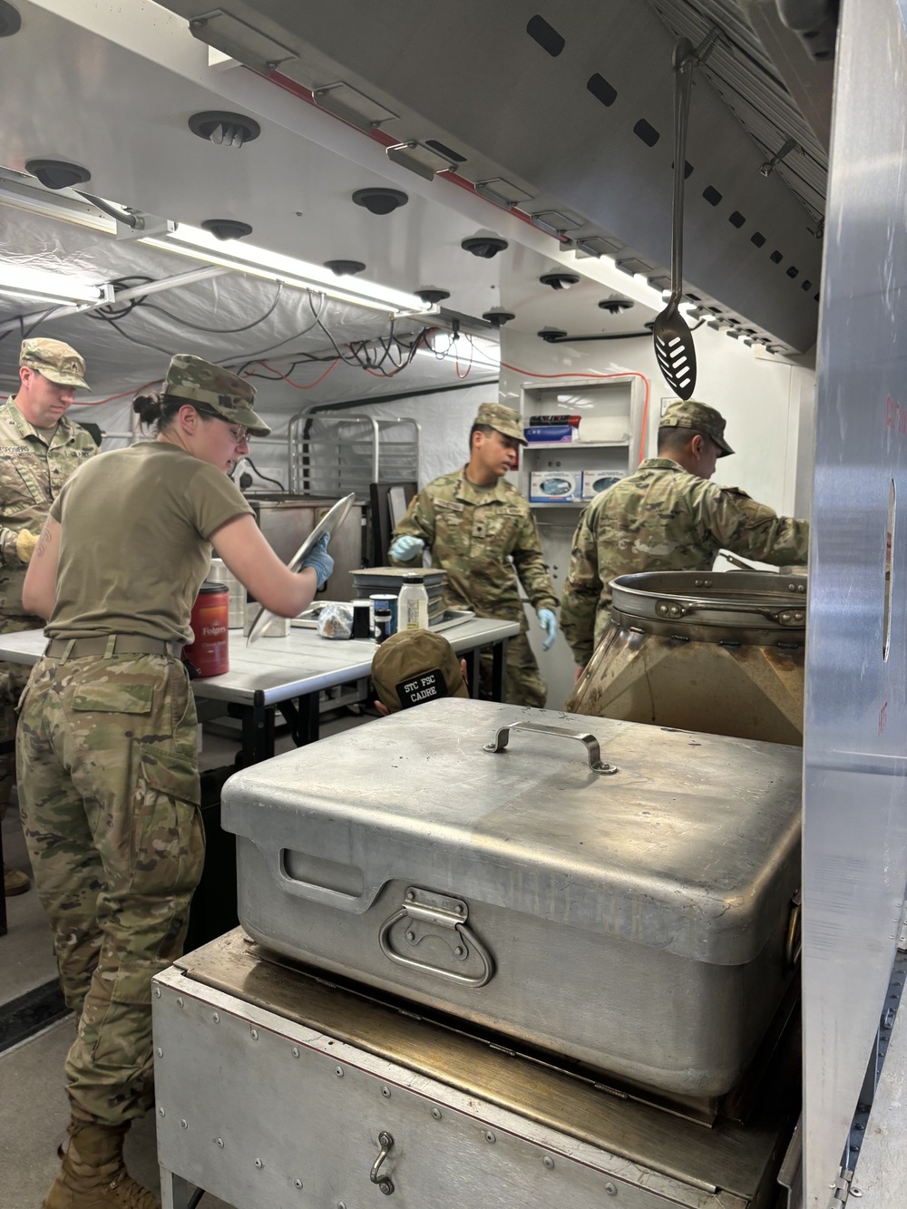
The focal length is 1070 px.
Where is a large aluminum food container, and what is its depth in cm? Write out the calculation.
Pixel: (537, 877)
Edges: (223, 814), (789, 930)
Apparent size = sqrt((789 - 223)^2 + (930 - 814)^2) = 578 px
Physical size ≈ 60.1 cm
Depth = focal length * physical size / apparent size = 1070 * 60.1 / 578 = 111.3 cm
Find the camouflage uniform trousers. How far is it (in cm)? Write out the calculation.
Pixel: (112, 852)
Edges: (108, 659), (115, 1124)
Apparent size = sqrt((115 - 108)^2 + (1124 - 659)^2) = 465 px
Physical size ≈ 87.6 cm
Depth = focal length * physical size / apparent size = 1070 * 87.6 / 465 = 201.6 cm
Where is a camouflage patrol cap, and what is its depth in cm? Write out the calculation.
Pixel: (214, 391)
Edges: (170, 364), (270, 429)
Apparent size = sqrt((270 - 170)^2 + (429 - 364)^2) = 119 px
Physical size ≈ 24.1 cm
Depth = focal length * physical size / apparent size = 1070 * 24.1 / 119 = 216.7 cm
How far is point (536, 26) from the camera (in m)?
1.312
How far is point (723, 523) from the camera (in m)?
3.002
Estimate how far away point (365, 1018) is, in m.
1.196
